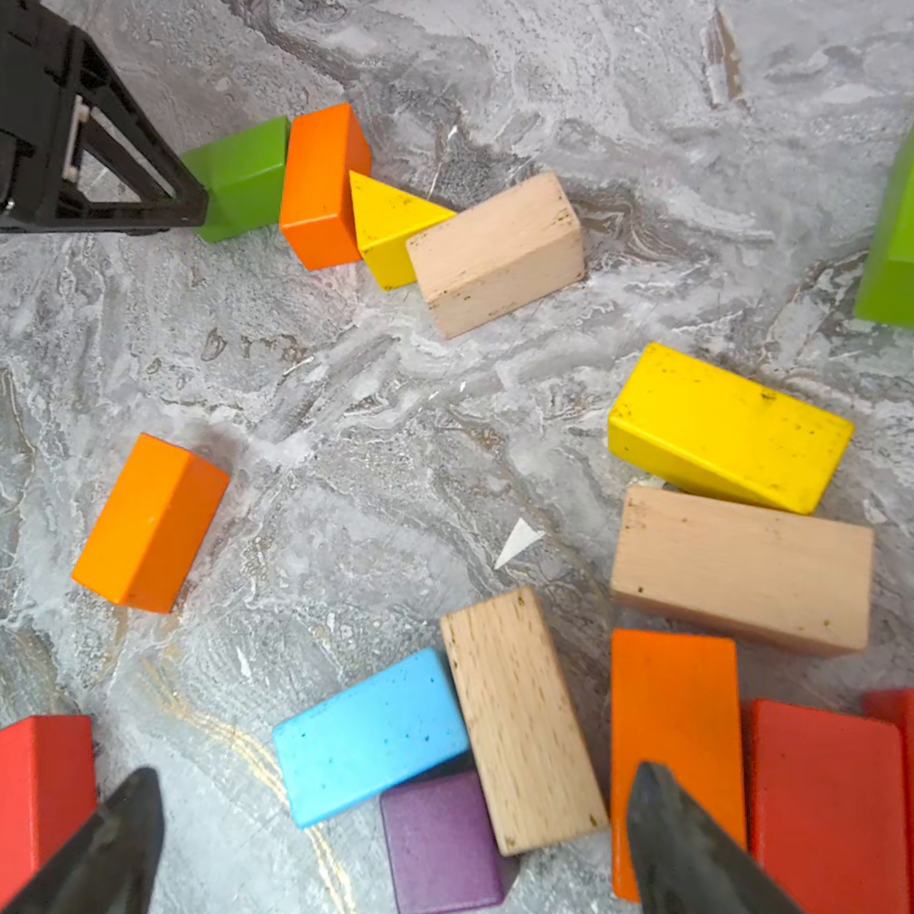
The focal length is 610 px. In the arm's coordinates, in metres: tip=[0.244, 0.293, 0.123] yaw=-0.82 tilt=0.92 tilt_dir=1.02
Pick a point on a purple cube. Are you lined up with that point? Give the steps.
Purple cube: pixel (441, 846)
Where the gripper would land if lowered straight down: (499, 778)
Error right in the image ≈ -0.017 m
Error up in the image ≈ -0.015 m
Image right, in the arm's axes = (cos(yaw), sin(yaw)) = (cos(-0.82), sin(-0.82)) = (0.682, -0.731)
Image up, in the arm's axes = (-sin(yaw), cos(yaw)) = (0.731, 0.682)
Move = error right * image right + error up * image up = -0.017 * (0.682, -0.731) + (-0.015) * (0.731, 0.682) = (-0.023, 0.002) m
Target = tip + move = (0.244, 0.293) + (-0.023, 0.002) = (0.221, 0.295) m
Length of the move = sqrt((-0.023)^2 + 0.002^2) = 0.023 m
Lined up (within 0.02 m)? 0.023 >= 0.02, so no
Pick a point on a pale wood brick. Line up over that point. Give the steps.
Pale wood brick: pixel (519, 721)
Where the gripper would land if lowered straight down: (499, 778)
Error right in the image ≈ 0.007 m
Error up in the image ≈ 0.014 m
Image right, in the arm's axes = (cos(yaw), sin(yaw)) = (cos(-0.82), sin(-0.82)) = (0.682, -0.731)
Image up, in the arm's axes = (-sin(yaw), cos(yaw)) = (0.731, 0.682)
Move = error right * image right + error up * image up = 0.007 * (0.682, -0.731) + 0.014 * (0.731, 0.682) = (0.015, 0.004) m
Target = tip + move = (0.244, 0.293) + (0.015, 0.004) = (0.259, 0.297) m
Length of the move = sqrt(0.015^2 + 0.004^2) = 0.016 m
Lined up already (within 0.02 m)? 0.016 < 0.02, so yes
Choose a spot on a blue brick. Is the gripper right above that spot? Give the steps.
Blue brick: pixel (371, 735)
Where the gripper would land if lowered straight down: (499, 778)
Error right in the image ≈ -0.037 m
Error up in the image ≈ 0.010 m
Image right, in the arm's axes = (cos(yaw), sin(yaw)) = (cos(-0.82), sin(-0.82)) = (0.682, -0.731)
Image up, in the arm's axes = (-sin(yaw), cos(yaw)) = (0.731, 0.682)
Move = error right * image right + error up * image up = -0.037 * (0.682, -0.731) + 0.010 * (0.731, 0.682) = (-0.018, 0.034) m
Target = tip + move = (0.244, 0.293) + (-0.018, 0.034) = (0.226, 0.327) m
Length of the move = sqrt((-0.018)^2 + 0.034^2) = 0.038 m
Lined up (within 0.02 m)? 0.038 >= 0.02, so no
